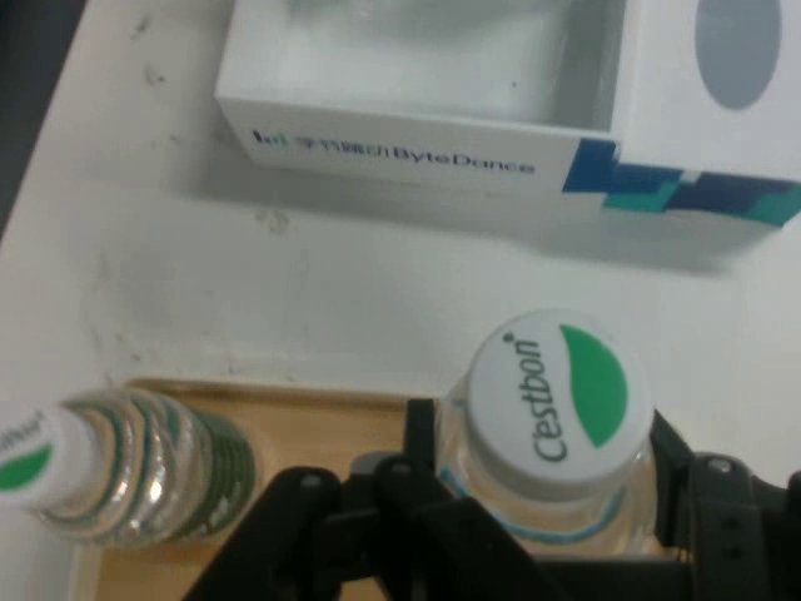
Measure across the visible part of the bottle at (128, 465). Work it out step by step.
Actual size ~ 5.5 cm
Endpoints: (128, 390), (128, 546)
Size in the image = 546 - 390 = 156 px
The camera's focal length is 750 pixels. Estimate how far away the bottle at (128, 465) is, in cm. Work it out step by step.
Depth = focal length * actual size / size in the image = 750 * 5.5 / 156 = 26.4 cm
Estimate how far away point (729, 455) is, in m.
0.390
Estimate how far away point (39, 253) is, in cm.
44.5
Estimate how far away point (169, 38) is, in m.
0.477
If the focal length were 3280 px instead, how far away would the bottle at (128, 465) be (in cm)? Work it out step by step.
Depth = focal length * actual size / size in the image = 3280 * 5.5 / 156 = 115.6 cm
